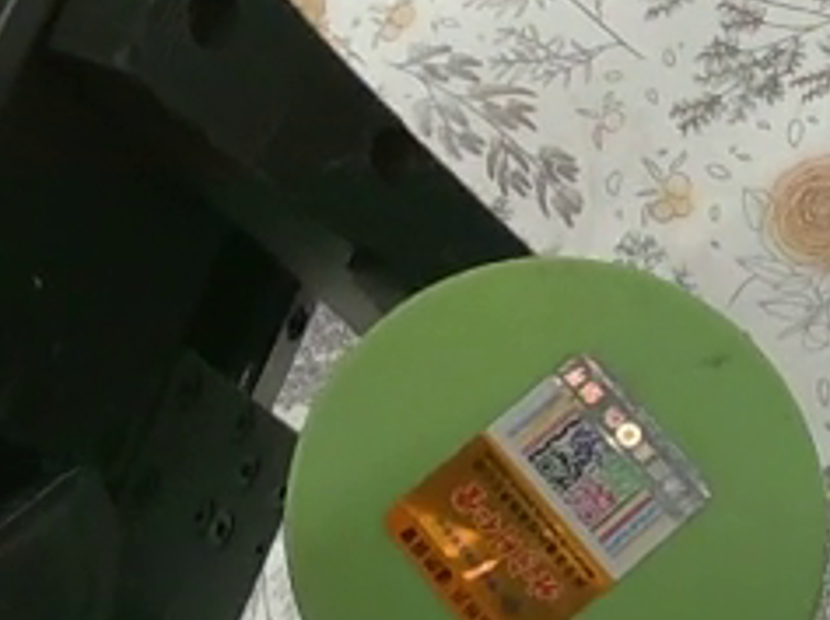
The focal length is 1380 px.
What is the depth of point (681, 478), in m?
0.124
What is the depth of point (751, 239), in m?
0.443
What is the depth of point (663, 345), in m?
0.127
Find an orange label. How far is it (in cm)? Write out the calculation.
Pixel: (474, 527)
Opposite edges: (443, 596), (547, 507)
Size in the image = √((547 − 443)² + (596 − 507)²) = 137 px
True size ≈ 1.2 cm
Distance from the camera = focal length × true size ÷ size in the image = 1380 × 1.2 ÷ 137 = 12.1 cm
